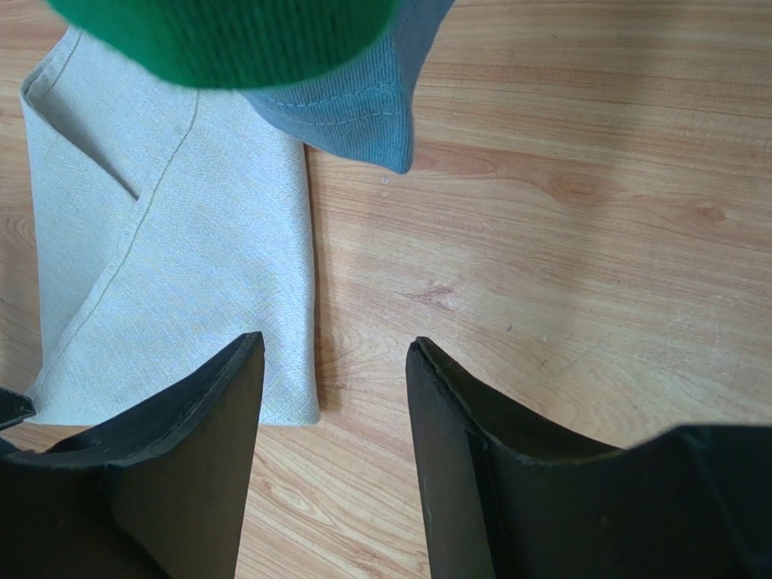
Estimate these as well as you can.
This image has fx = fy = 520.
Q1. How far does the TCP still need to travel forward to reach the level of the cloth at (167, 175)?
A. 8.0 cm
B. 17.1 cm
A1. B. 17.1 cm

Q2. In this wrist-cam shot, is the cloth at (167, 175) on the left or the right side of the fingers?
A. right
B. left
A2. B. left

